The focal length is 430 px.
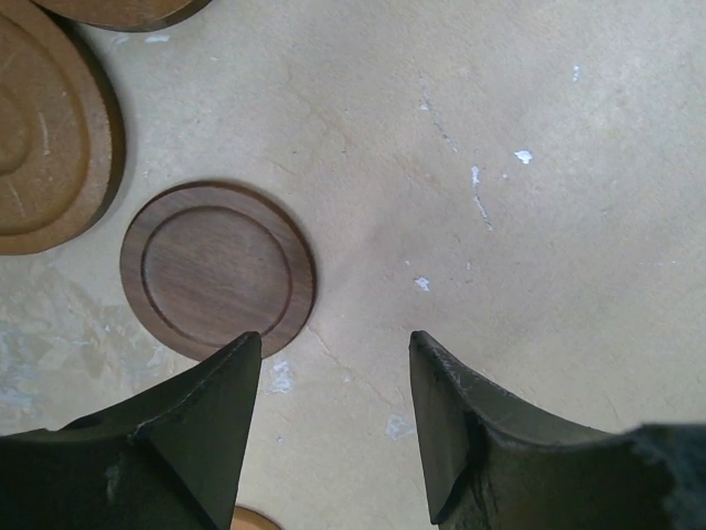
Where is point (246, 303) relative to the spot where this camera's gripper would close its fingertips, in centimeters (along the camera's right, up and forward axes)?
(-4.4, 0.9, 5.3)

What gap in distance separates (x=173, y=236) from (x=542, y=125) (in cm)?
16.6

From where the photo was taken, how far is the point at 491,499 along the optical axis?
63 mm

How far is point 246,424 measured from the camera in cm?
12.8

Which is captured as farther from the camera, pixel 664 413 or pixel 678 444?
pixel 664 413

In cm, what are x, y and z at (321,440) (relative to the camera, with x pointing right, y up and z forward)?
(-2.0, -9.4, 23.6)

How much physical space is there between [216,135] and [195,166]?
1.6 centimetres

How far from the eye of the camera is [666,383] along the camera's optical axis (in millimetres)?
223

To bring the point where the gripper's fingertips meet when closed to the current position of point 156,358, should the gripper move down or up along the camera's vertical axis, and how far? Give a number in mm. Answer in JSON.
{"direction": "down", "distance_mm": 21}

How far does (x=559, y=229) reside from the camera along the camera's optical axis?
0.194 meters

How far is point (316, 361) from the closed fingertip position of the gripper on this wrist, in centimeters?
7.5

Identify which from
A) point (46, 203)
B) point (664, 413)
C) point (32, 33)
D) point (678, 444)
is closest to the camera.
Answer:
point (678, 444)

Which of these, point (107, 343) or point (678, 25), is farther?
point (107, 343)

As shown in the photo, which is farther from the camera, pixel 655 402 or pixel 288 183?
pixel 655 402

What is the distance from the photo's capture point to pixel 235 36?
0.167 m

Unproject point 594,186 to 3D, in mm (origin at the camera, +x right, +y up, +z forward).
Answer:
(103, 36, 187)

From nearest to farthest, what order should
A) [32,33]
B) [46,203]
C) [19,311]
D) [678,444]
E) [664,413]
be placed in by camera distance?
[678,444], [32,33], [46,203], [19,311], [664,413]

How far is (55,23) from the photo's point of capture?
6.19 inches

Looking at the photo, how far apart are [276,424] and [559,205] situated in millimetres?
180

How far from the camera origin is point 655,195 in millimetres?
189

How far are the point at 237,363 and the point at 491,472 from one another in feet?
0.250

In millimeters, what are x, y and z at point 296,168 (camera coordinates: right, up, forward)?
(-27, 43, 185)

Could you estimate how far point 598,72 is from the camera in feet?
0.561

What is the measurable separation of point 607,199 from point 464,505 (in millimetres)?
162

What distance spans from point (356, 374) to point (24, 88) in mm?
188

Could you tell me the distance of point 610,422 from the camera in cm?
23.2

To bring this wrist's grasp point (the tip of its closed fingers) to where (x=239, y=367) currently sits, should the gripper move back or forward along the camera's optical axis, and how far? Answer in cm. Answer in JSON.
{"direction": "back", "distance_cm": 2.8}
